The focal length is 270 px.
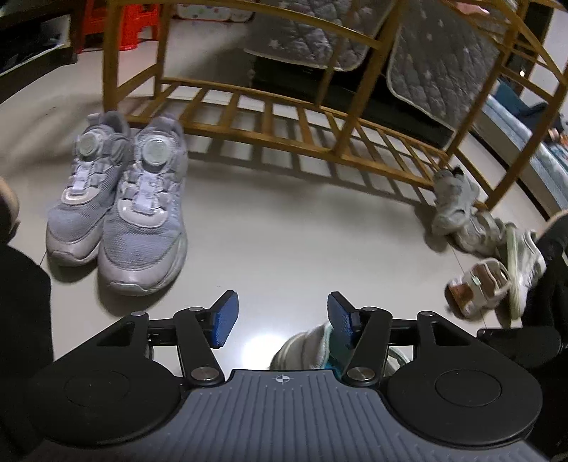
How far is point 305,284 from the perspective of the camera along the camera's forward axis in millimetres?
283

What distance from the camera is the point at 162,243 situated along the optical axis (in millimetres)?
213

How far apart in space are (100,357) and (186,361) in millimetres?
27

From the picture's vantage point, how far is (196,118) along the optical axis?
471mm

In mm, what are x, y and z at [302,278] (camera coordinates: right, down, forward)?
(21, 48, 287)

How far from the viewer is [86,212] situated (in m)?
0.200

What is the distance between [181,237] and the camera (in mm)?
254

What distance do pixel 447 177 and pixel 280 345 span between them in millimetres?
379

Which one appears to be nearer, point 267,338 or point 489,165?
point 267,338

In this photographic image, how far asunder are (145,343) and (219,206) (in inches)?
10.38

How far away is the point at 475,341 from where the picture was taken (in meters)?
0.064

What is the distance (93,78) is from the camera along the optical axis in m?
0.538

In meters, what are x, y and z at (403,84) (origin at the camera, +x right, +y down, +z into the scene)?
(0.329, -0.410, 0.587)

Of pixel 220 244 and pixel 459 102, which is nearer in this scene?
pixel 220 244

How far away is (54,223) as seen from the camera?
7.24 inches

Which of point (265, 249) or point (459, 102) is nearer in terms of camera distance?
point (265, 249)

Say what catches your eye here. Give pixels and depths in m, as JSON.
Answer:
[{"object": "wooden rack", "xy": [284, 120], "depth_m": 0.557}]

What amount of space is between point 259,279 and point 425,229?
1.054 feet
